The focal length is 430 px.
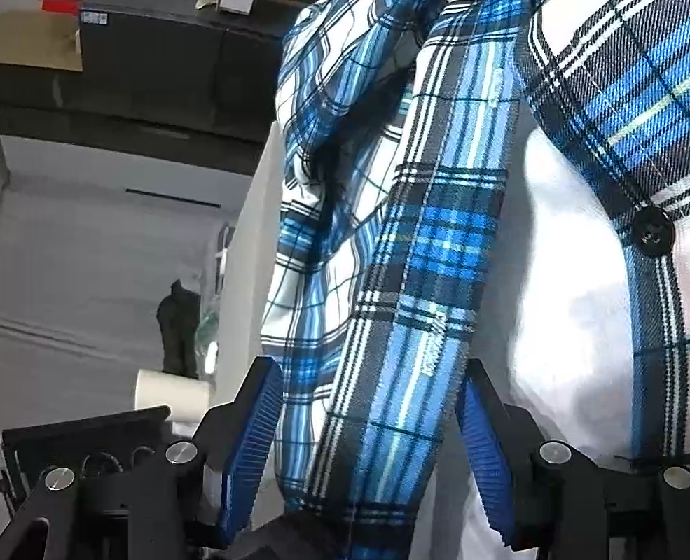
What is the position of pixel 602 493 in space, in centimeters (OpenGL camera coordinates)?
(4.8, -4.1, -6.4)

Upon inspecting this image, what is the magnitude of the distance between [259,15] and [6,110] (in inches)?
72.88

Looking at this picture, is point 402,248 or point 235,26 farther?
point 235,26

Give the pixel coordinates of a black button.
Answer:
(651, 229)

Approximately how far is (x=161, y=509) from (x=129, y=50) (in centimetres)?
219.3

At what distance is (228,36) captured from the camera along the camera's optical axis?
5.391 ft

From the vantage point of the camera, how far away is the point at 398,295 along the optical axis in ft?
0.41

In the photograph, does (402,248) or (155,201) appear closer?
(402,248)

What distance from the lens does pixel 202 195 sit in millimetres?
2902

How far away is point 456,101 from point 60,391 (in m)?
2.95

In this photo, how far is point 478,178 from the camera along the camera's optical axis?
0.12m

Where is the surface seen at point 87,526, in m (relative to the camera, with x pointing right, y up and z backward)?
(-0.052, -0.049, -0.065)

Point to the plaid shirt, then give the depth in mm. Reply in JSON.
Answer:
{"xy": [412, 275], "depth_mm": 126}

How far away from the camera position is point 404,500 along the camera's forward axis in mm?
120

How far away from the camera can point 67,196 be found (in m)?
2.63

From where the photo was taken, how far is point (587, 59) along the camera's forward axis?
0.09m

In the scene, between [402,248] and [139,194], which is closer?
[402,248]

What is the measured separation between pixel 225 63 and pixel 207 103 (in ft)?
1.10

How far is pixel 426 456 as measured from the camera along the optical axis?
119 mm
